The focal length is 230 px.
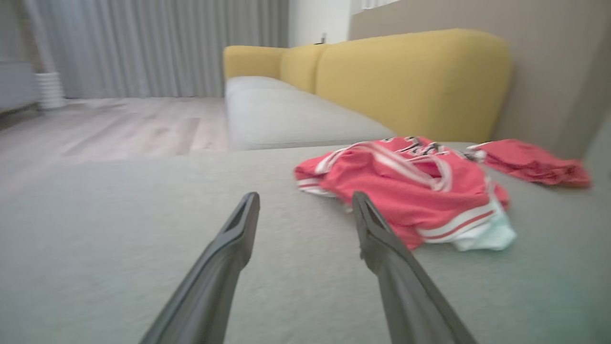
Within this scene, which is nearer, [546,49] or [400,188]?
[400,188]

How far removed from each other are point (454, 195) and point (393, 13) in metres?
1.493

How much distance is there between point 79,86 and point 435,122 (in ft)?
13.568

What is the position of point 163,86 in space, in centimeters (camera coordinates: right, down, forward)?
(-198.6, -133.8, 320.8)

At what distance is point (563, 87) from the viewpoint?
2.112 ft

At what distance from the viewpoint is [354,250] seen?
23.7 cm

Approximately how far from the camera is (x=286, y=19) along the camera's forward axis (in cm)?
332.7

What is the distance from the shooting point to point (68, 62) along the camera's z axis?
108.35 inches

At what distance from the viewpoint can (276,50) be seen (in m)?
2.664

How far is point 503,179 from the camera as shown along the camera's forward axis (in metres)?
0.402

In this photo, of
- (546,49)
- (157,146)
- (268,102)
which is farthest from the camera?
(157,146)

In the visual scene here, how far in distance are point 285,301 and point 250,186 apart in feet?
0.582

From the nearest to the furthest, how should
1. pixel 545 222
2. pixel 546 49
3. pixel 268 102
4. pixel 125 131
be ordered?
pixel 545 222, pixel 546 49, pixel 268 102, pixel 125 131

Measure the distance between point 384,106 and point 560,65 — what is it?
533 millimetres

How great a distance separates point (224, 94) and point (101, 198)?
3.593 metres

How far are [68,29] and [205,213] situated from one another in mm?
4083

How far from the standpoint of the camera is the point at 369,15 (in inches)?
60.19

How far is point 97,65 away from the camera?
2866 mm

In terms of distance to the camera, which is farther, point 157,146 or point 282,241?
point 157,146

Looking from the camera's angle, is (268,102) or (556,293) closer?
(556,293)

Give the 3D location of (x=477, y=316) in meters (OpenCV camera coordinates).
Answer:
(0.146, 0.115, 0.192)

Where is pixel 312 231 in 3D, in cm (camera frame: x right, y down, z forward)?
(0.7, 5.4, 25.6)

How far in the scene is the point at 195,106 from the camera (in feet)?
9.104
